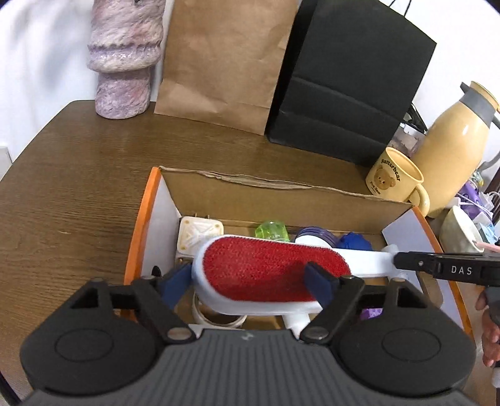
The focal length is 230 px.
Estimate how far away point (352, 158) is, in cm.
44.1
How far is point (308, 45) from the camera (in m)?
0.29
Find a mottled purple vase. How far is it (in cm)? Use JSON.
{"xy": [125, 59], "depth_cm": 26.2}
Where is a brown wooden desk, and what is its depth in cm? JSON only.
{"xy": [78, 175], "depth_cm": 24.4}
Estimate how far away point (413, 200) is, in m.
0.34
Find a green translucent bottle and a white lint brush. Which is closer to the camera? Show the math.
Green translucent bottle: at (272, 231), depth ≈ 22.9 cm
White lint brush: at (272, 275), depth ≈ 14.4 cm
Compare the depths: 14.4 < 22.9
Answer: white lint brush
